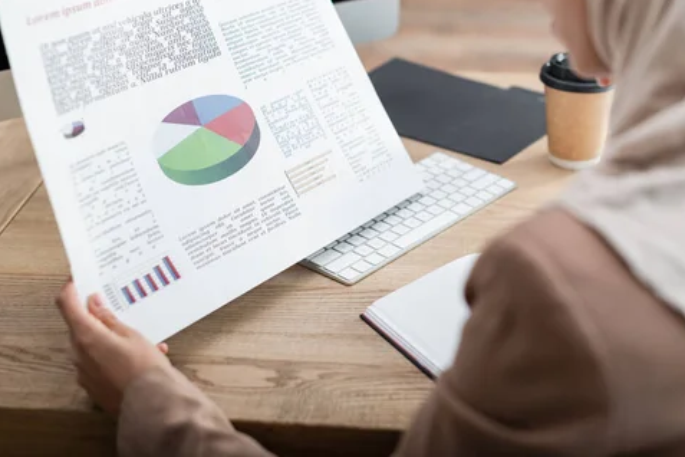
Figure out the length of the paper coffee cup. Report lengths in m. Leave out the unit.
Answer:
0.12
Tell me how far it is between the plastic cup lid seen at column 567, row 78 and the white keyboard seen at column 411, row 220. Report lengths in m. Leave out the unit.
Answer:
0.22
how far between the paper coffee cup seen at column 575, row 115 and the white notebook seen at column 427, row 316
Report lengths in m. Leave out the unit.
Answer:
0.32
